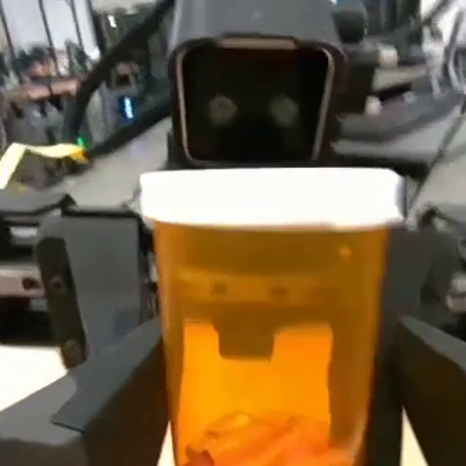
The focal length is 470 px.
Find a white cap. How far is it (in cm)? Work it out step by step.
Location: (228, 198)
Edges: (141, 197), (396, 197)
Size in the image = 396 − 141 = 255 px
Physical size ≈ 4.5 cm
Distance from the camera = focal length × physical size ÷ size in the image = 470 × 4.5 ÷ 255 = 8.3 cm
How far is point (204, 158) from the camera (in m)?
0.160
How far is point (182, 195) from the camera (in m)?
0.080
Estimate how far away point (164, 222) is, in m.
0.083
